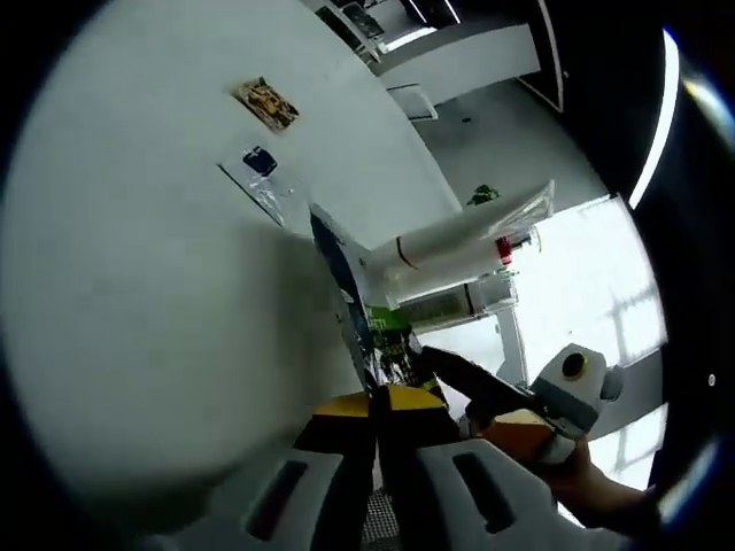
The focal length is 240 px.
So which is further, the surface at (474, 161) or the sachet at (357, 316)?

the surface at (474, 161)

So which is further, the surface at (539, 163) or the surface at (492, 132)?

the surface at (492, 132)

So which is further, the surface at (466, 301) or the surface at (556, 167)?

the surface at (556, 167)

So which is further, the surface at (277, 392) or the surface at (393, 195)?

the surface at (393, 195)

